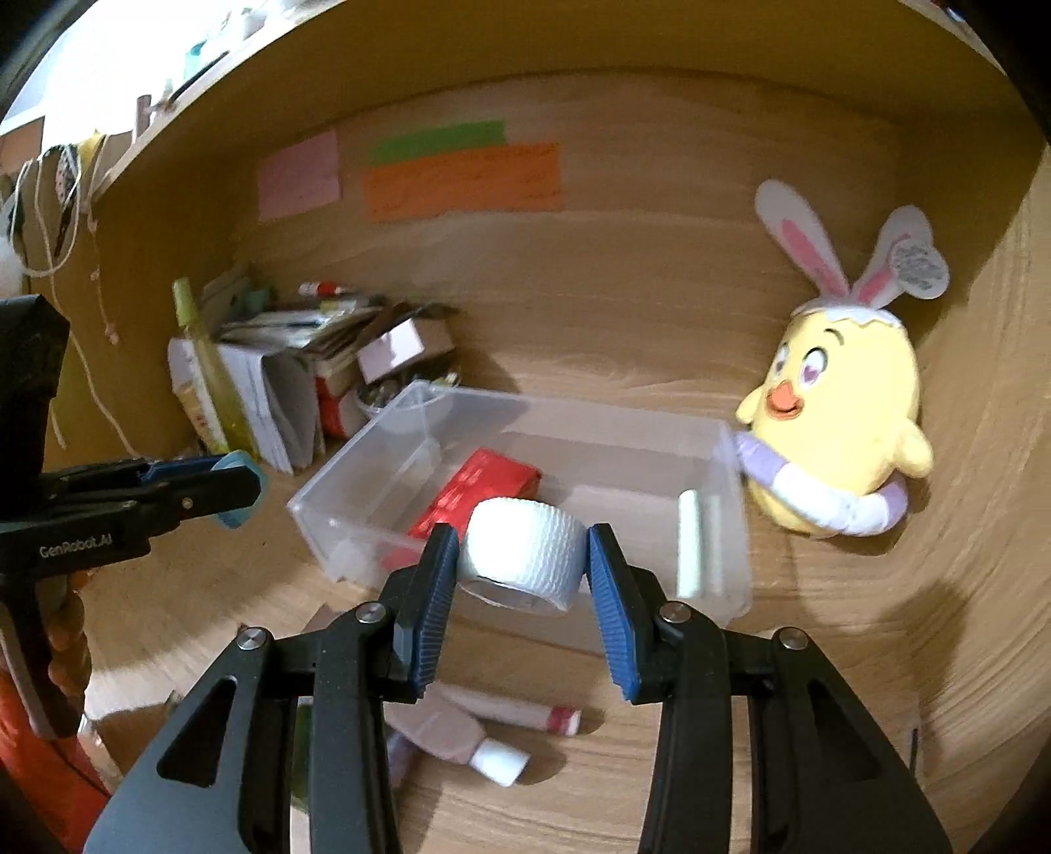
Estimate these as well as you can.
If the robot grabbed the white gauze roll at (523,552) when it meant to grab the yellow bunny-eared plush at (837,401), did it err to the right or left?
left
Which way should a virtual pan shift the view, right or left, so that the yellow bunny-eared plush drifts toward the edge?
left
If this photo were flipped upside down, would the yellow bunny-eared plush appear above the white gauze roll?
no
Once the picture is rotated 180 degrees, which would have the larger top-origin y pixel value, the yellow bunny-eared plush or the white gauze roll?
the yellow bunny-eared plush
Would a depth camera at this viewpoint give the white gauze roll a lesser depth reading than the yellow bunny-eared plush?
yes
